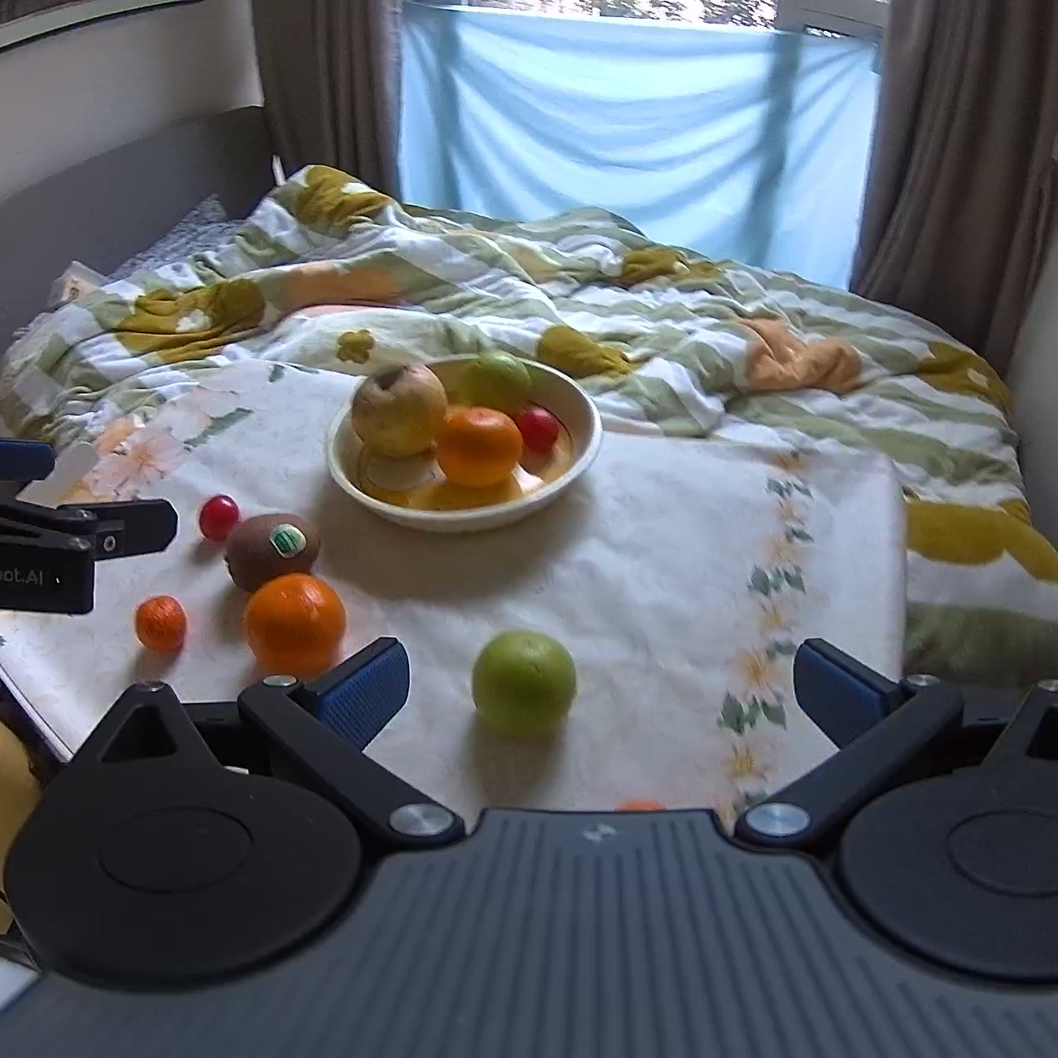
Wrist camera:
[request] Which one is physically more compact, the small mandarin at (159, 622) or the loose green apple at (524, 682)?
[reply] The small mandarin.
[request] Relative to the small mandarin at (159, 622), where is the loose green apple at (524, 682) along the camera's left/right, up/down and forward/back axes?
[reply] Right by 8.7 in, down by 0.4 in, back by 0.7 in.
